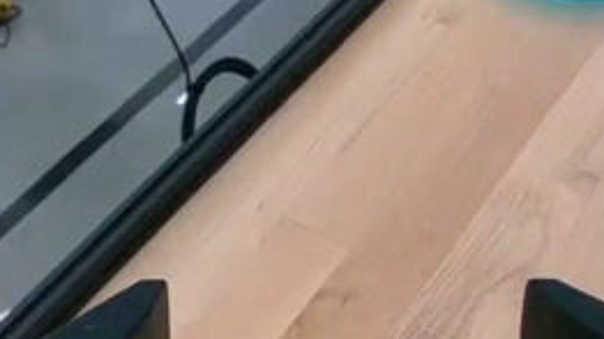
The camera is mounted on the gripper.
Compute the depth of the spot at pixel column 529, row 8 in camera coordinates.
(A) 2.004 metres (B) 1.282 metres (C) 0.820 metres (D) 0.524 metres
D
What's the depth to the spot at pixel column 197, row 169?
(A) 0.692 metres (B) 0.312 metres (C) 1.031 metres (D) 0.465 metres
D
Estimate the camera's range to the spot at pixel column 506, row 190.
(A) 0.782 metres (B) 0.417 metres
B
Is the spot at pixel column 95, row 38 or the spot at pixel column 323, row 312 the nearer one?
(A) the spot at pixel column 323, row 312 (B) the spot at pixel column 95, row 38
A
